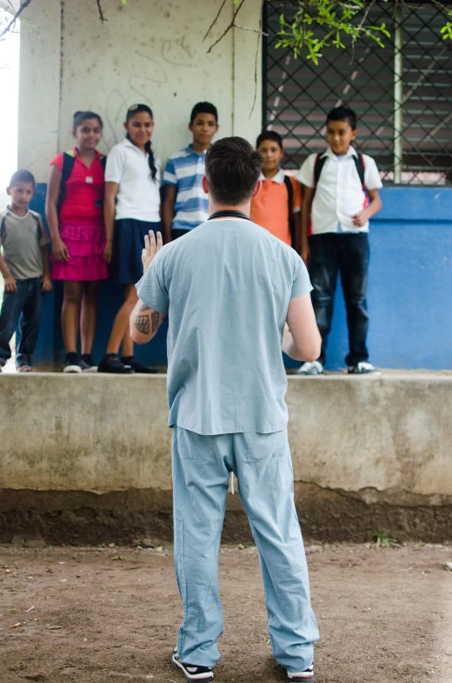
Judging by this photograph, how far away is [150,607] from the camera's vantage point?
329cm

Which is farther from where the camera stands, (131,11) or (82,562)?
(131,11)

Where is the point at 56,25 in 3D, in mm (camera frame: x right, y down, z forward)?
(-1277, -2383, 5336)

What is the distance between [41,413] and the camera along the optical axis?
4332 millimetres

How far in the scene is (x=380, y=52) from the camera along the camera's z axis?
5.74 meters

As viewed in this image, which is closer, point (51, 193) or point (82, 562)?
point (82, 562)

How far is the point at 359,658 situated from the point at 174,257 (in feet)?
5.58

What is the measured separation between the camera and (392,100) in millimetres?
5680

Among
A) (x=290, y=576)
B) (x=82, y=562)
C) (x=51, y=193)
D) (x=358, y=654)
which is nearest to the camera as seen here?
(x=290, y=576)

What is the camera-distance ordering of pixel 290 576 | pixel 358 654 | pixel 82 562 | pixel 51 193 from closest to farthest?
pixel 290 576 < pixel 358 654 < pixel 82 562 < pixel 51 193

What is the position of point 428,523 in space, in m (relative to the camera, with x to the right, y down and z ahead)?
(1.28, 1.15, 4.46)

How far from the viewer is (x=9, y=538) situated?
4328 mm

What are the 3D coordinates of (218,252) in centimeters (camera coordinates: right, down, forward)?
(-2, -29, 228)

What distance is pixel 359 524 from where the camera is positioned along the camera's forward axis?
174 inches

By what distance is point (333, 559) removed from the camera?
4.21 metres

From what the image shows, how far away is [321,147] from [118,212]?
3.08m

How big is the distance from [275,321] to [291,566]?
80cm

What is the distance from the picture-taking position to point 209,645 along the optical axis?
233 centimetres

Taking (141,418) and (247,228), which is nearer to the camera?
(247,228)

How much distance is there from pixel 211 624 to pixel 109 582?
1.51 m

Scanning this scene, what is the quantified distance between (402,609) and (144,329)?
1.93 meters

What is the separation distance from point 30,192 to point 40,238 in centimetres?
33

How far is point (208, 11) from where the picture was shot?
540 cm
